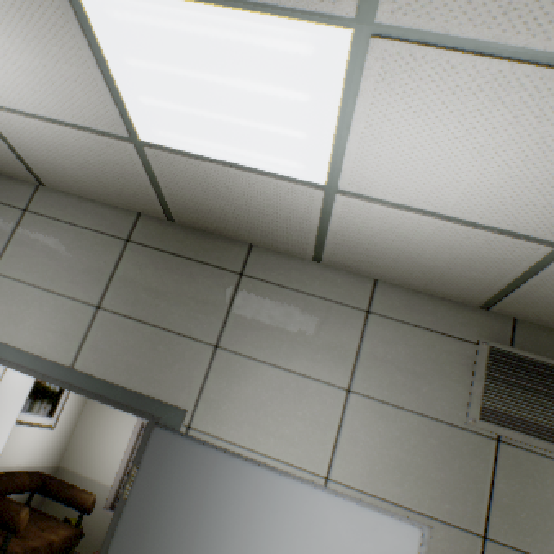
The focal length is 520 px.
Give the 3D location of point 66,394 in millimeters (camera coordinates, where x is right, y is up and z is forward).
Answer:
(-2953, -1612, 7144)

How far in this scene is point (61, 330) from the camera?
10.7 ft

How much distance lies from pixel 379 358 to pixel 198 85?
1.96 metres

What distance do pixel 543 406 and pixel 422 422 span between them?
651 mm

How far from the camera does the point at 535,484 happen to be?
3032 millimetres

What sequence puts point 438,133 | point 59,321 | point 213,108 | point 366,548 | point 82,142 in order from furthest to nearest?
point 59,321 → point 82,142 → point 366,548 → point 213,108 → point 438,133

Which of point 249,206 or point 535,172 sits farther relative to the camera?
point 249,206

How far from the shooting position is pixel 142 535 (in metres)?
2.77

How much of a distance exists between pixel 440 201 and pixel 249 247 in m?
1.45

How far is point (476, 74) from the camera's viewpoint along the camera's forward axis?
157cm

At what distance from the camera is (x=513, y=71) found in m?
1.53

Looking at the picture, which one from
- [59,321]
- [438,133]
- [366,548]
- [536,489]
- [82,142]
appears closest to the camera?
[438,133]

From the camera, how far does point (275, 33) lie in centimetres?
161

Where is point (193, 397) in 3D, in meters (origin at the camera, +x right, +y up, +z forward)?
(-0.51, -0.70, 3.14)

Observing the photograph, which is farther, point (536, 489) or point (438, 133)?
point (536, 489)

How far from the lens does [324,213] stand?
2.73 meters

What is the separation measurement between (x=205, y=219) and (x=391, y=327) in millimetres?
1307

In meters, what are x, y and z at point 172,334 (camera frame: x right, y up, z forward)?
(-0.67, -0.34, 3.25)

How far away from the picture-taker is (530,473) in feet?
10.0

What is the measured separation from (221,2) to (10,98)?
1513mm

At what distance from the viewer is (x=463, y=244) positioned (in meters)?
2.60

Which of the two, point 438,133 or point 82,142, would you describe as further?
point 82,142

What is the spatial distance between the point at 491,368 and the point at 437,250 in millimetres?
881
